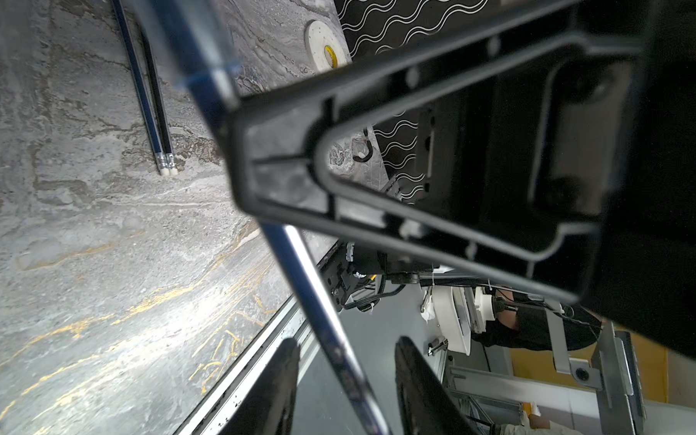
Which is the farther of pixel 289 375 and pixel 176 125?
pixel 176 125

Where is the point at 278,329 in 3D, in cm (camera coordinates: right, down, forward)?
(-8.6, 12.8, 32.5)

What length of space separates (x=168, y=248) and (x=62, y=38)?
16.6cm

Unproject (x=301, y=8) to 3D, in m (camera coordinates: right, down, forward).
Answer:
(-0.081, -0.342, 0.437)

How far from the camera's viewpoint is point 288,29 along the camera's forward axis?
401mm

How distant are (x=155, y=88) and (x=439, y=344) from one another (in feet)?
2.692

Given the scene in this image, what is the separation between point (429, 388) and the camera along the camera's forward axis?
0.070 meters

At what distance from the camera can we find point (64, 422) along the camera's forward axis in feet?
0.572

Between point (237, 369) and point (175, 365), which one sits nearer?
point (175, 365)

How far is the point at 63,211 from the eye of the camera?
181 mm

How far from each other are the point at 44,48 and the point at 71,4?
4.3 centimetres

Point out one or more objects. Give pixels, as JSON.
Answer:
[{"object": "clear protective cover", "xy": [192, 32]}]

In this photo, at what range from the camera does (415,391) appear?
2.90 inches

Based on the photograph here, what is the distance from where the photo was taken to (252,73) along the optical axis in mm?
331

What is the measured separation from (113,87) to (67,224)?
0.109 m

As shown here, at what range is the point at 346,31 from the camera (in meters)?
0.601

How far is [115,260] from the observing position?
202mm

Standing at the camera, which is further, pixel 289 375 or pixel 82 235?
pixel 82 235
